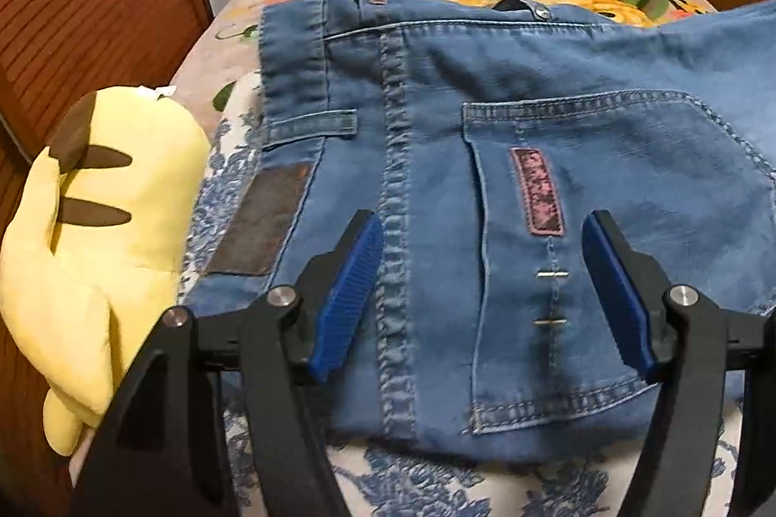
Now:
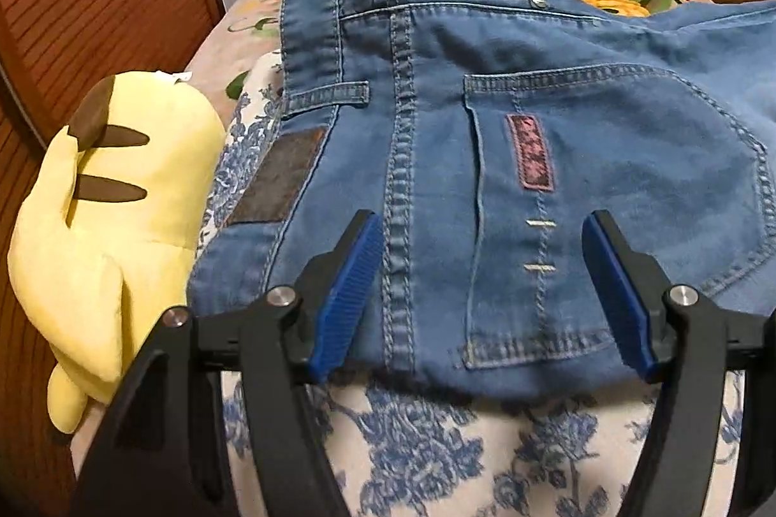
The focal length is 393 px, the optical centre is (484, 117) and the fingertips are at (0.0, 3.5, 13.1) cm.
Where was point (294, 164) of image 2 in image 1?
[277, 207]
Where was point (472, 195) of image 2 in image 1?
[475, 244]
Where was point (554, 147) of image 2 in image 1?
[563, 185]
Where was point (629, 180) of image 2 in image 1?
[643, 220]
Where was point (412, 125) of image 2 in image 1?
[405, 161]
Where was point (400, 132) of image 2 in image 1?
[392, 169]
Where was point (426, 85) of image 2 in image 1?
[420, 114]
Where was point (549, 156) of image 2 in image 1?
[558, 196]
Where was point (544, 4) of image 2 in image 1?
[548, 15]
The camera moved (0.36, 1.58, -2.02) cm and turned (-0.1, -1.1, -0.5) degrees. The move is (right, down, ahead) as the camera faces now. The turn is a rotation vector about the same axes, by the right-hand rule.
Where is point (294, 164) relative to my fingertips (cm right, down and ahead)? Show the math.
Same point in image 1: (277, 207)
Lens distortion: too large to triangulate
Estimated depth ≈ 18.2 cm
Right of the camera ≈ -9.6 cm
Down from the camera ≈ 2.4 cm
Offset = (right, down, depth) - fingertips = (-9.6, 2.4, 18.2) - (0.0, 3.5, 13.1) = (-9.6, -1.1, 5.1) cm
Would closing now pinch that exact spot? no
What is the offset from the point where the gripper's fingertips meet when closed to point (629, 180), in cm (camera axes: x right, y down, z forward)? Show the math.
Same point in image 1: (643, 220)
Lens distortion: too large to triangulate
Estimated depth ≈ 17.6 cm
Right of the camera ≈ 6.9 cm
Down from the camera ≈ 3.0 cm
Offset = (right, down, depth) - fingertips = (6.9, 3.0, 17.6) - (0.0, 3.5, 13.1) = (6.9, -0.5, 4.5) cm
Would closing now pinch that exact spot? no
